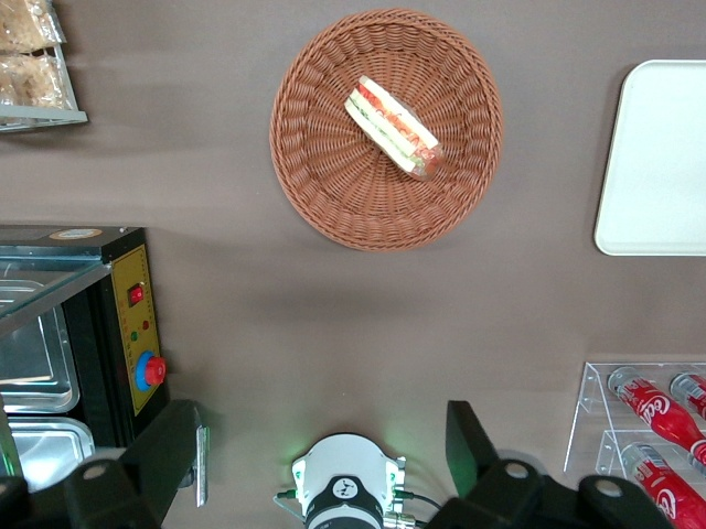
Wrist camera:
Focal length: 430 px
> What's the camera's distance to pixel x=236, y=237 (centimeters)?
Maybe 63.2 cm.
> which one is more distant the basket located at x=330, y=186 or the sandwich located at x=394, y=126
The basket sits farther back.
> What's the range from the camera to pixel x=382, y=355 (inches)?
Approximately 27.3 in.
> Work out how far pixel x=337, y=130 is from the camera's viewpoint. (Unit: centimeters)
57.4 cm or so.
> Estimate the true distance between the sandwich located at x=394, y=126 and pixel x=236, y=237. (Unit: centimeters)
It's about 28.7 cm.
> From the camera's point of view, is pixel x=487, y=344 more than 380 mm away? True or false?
True.
